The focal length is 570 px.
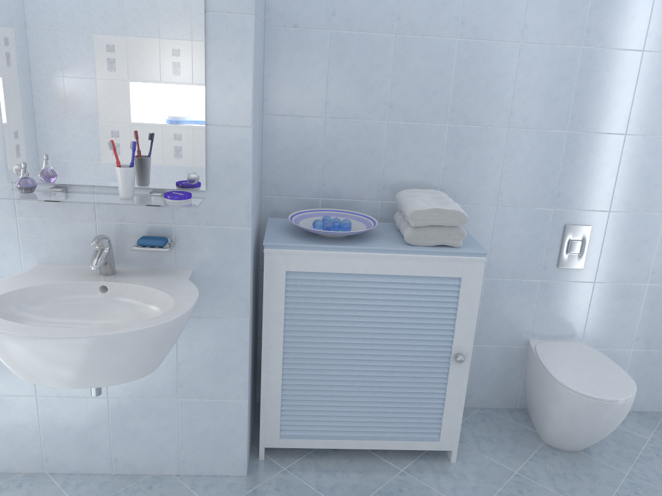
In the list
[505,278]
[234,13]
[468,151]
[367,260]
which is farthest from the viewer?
[505,278]

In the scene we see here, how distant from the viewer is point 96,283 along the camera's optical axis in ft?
5.98

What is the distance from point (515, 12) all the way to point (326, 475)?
196cm

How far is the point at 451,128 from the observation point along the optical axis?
7.75 feet

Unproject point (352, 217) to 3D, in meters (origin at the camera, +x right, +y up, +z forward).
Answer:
(0.08, 0.12, 2.32)

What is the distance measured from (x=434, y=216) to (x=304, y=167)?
62 cm

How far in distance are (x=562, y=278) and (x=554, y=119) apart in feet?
2.35

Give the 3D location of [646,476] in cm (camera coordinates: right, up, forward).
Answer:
(130, -94, 236)

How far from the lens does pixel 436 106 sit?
2.33 m

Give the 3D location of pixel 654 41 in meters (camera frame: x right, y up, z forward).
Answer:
(1.30, 0.83, 2.30)

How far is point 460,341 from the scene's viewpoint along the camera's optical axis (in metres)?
2.20

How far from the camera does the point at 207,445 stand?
2173mm

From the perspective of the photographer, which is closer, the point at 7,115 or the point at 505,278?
the point at 7,115

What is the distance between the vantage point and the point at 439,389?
227 cm

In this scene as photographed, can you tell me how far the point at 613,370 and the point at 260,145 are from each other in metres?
1.74

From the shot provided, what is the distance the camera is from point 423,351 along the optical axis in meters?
2.22

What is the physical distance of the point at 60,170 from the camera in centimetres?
183

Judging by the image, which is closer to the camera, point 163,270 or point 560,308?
point 163,270

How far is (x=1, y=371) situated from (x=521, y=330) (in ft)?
7.04

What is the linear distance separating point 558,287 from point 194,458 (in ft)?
5.67

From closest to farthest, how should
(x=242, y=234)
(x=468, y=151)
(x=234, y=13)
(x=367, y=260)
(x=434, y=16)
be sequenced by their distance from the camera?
(x=234, y=13)
(x=242, y=234)
(x=367, y=260)
(x=434, y=16)
(x=468, y=151)

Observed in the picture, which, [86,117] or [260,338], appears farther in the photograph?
[260,338]

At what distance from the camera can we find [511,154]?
2406 millimetres
